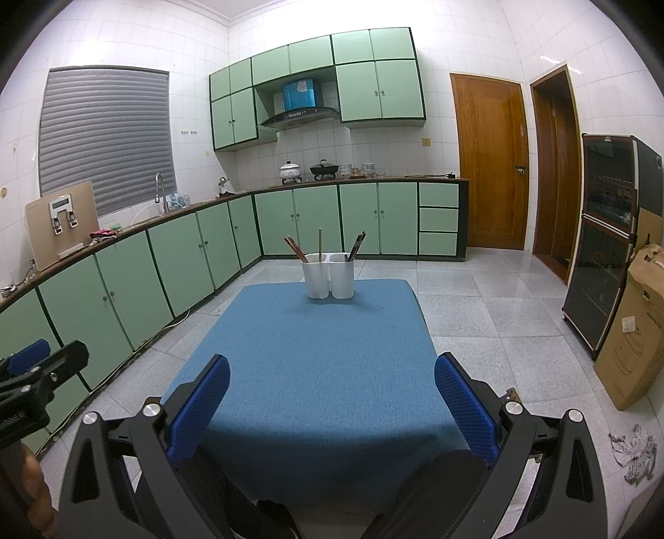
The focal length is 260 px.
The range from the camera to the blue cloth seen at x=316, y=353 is 0.56 meters.
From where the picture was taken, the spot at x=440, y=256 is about 2.30 meters away.
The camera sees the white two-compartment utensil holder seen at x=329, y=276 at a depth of 0.76 meters.
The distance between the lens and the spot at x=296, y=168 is 2.55 meters.
